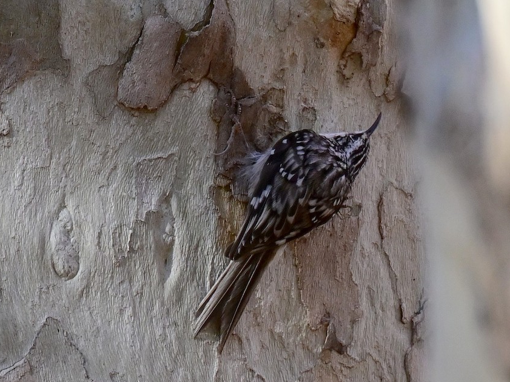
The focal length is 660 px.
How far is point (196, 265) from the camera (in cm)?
26.6
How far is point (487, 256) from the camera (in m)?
0.124
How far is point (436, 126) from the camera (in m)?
0.128
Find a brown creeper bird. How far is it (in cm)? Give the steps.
Position in the image: (282, 211)
Edges: (194, 333), (380, 113)
Apparent span = √((380 - 194)² + (333 - 113)²) = 288 px
Real span ≈ 12.5 cm
Depth = focal length · real span / apparent span = 660 · 12.5 / 288 = 28.6 cm
